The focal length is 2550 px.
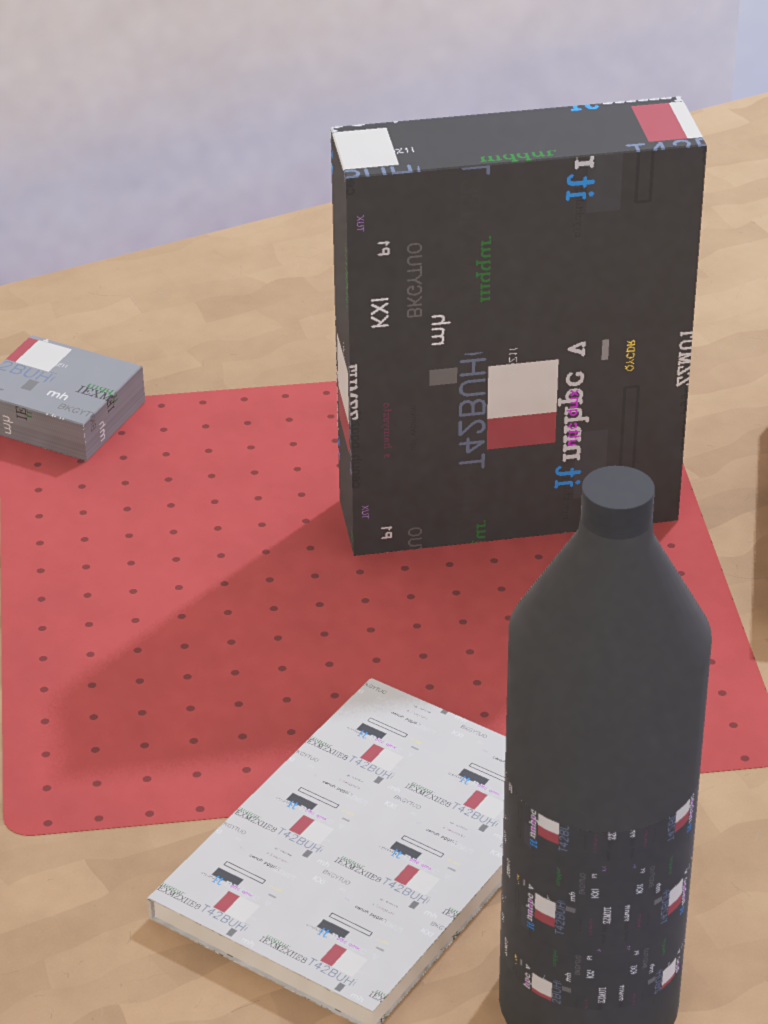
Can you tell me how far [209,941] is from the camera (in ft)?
4.177

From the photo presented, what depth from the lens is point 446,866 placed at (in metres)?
1.296

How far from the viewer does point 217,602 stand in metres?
1.489

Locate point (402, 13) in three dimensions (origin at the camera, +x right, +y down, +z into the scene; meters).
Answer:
(0.014, -0.377, 1.930)

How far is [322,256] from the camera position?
1793mm

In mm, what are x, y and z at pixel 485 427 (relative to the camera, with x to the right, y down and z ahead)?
(59, -49, 1480)

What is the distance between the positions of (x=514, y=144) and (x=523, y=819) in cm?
42.1

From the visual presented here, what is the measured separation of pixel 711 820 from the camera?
1.343 metres

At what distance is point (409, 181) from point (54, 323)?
430mm

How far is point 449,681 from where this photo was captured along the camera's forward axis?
143.2 cm

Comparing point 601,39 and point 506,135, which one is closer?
point 506,135

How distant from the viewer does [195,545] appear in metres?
1.532

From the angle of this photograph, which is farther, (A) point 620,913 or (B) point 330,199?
(B) point 330,199

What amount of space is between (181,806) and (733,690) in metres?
0.315

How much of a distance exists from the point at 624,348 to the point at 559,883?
41.5 centimetres

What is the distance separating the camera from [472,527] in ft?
4.998

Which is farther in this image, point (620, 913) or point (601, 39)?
point (601, 39)
